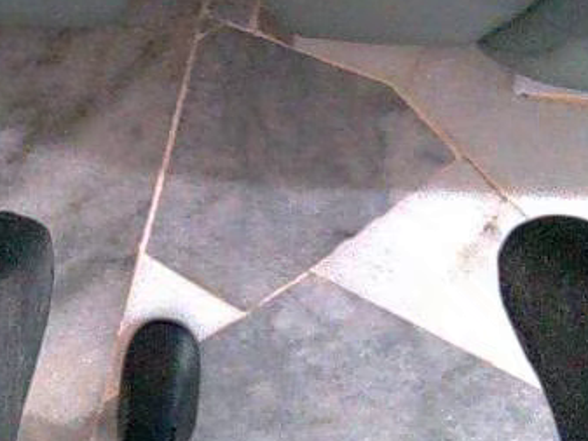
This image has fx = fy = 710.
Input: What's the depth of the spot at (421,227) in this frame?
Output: 0.641 m
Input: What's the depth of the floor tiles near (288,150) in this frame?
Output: 0.633 m
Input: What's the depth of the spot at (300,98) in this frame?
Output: 0.633 m
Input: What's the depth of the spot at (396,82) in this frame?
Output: 0.641 m
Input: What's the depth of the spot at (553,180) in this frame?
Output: 0.652 m
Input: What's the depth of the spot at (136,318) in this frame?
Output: 0.622 m
